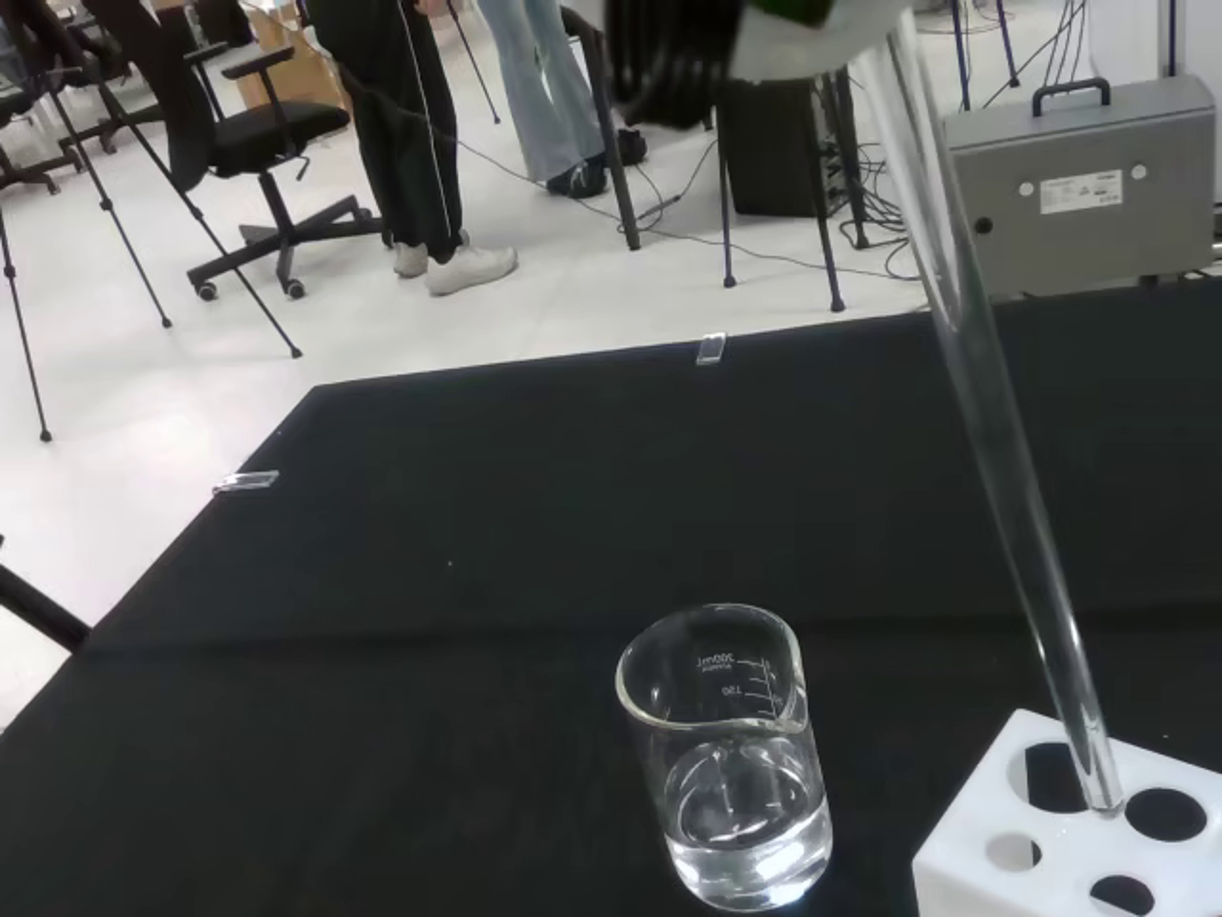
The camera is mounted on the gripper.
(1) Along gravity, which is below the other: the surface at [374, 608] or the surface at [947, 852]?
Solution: surface at [374, 608]
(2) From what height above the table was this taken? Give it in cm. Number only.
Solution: 36.8
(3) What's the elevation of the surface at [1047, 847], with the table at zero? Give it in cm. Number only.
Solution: 7.6
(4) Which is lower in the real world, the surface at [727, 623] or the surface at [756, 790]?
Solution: surface at [756, 790]
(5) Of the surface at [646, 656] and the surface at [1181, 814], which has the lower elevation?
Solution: surface at [1181, 814]
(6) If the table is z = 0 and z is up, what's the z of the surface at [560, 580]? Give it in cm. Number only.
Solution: 0.0
